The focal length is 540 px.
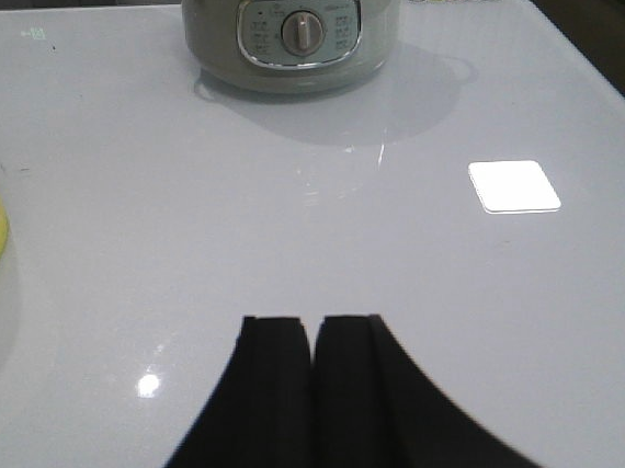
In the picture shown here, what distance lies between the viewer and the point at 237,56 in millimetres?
533

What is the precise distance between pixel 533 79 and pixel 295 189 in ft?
1.087

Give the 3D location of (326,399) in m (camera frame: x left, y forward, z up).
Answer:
(-0.002, 0.095, -0.028)

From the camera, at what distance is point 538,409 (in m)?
0.327

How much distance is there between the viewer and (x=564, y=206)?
0.457 m

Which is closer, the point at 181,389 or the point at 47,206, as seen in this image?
the point at 181,389

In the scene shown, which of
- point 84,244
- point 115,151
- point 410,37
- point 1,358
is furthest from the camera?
point 410,37

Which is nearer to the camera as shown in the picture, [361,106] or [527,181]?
[527,181]

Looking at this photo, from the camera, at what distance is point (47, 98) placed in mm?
592

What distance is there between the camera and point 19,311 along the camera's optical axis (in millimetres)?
381

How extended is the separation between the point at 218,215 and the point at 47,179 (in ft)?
0.555

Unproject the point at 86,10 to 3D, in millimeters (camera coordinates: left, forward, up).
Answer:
(326, 767, 322)

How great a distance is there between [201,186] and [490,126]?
0.295m

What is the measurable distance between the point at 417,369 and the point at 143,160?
45.8cm

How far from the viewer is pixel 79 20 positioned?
742 mm

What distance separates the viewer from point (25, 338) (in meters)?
0.365

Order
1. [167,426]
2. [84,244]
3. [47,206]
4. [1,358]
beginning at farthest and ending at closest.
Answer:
[47,206], [84,244], [1,358], [167,426]

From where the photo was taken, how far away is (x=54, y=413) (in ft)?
1.071

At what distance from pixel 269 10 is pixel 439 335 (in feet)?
1.075

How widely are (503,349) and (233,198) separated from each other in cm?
24.5

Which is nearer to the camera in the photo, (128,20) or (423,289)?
(423,289)

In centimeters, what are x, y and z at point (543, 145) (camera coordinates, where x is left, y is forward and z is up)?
(-22.2, 52.2, 8.6)

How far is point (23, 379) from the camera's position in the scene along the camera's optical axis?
1.124ft
